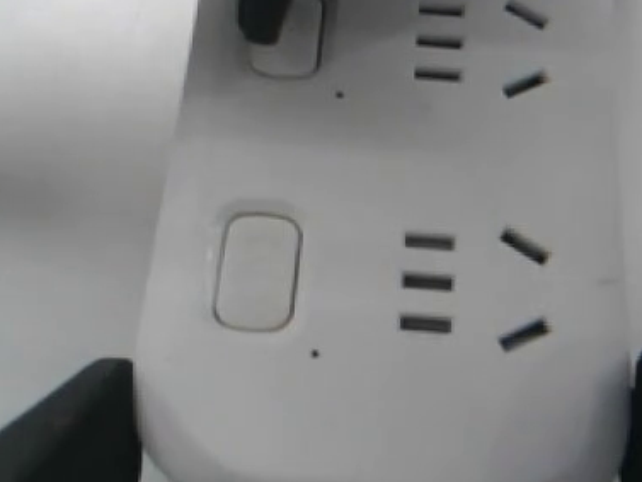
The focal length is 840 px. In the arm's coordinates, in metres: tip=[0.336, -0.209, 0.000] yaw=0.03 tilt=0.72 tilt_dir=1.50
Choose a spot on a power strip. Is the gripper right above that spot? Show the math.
Power strip: at (395, 416)
Going straight down, the gripper lands at: (386, 450)
Error right in the picture ≈ -0.001 m
Error up in the picture ≈ 0.002 m
Picture right, in the arm's axes = (cos(yaw), sin(yaw)) = (cos(0.03), sin(0.03)) = (1.000, 0.030)
Picture up, in the arm's axes = (-sin(yaw), cos(yaw)) = (-0.030, 1.000)
Move = error right × picture right + error up × picture up = -0.001 × (1.000, 0.030) + 0.002 × (-0.030, 1.000) = (-0.001, 0.002) m
Goal = tip + move = (0.336, -0.209) + (-0.001, 0.002) = (0.335, -0.207) m
Distance to move = √((-0.001)² + 0.002²) = 0.002 m
Lined up (within 0.02 m)? 0.002 < 0.02, so yes
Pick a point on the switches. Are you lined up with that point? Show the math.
Switches: at (292, 46)
Going straight down, the gripper lands at: (386, 450)
Error right in the picture ≈ -0.015 m
Error up in the picture ≈ 0.055 m
Picture right, in the arm's axes = (cos(yaw), sin(yaw)) = (cos(0.03), sin(0.03)) = (1.000, 0.030)
Picture up, in the arm's axes = (-sin(yaw), cos(yaw)) = (-0.030, 1.000)
Move = error right × picture right + error up × picture up = -0.015 × (1.000, 0.030) + 0.055 × (-0.030, 1.000) = (-0.017, 0.055) m
Goal = tip + move = (0.336, -0.209) + (-0.017, 0.055) = (0.319, -0.154) m
Distance to move = √((-0.017)² + 0.055²) = 0.058 m
Lined up (within 0.02 m)? 0.058 ≥ 0.02, so no
